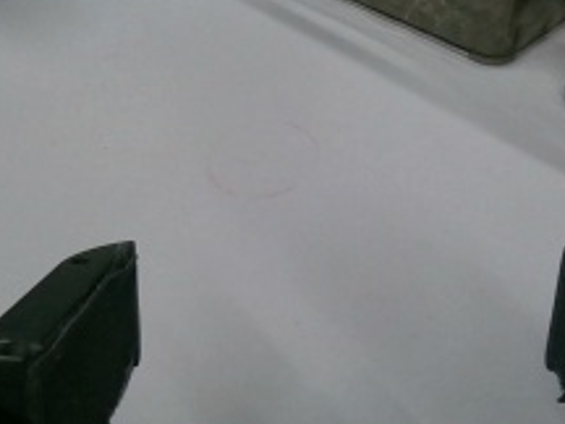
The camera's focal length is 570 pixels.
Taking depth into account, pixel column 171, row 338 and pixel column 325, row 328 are 1.6 inches apart.
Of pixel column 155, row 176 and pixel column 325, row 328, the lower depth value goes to pixel column 325, row 328.
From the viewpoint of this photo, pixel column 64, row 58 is 10.2 inches away.
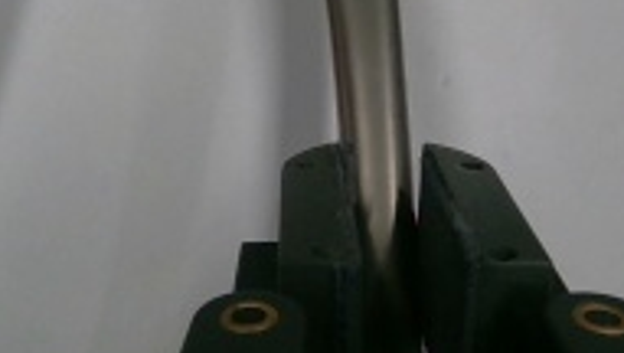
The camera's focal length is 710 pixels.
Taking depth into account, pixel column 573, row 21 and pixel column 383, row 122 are 3.5 inches apart.
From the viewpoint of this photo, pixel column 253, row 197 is 6.0 inches away.
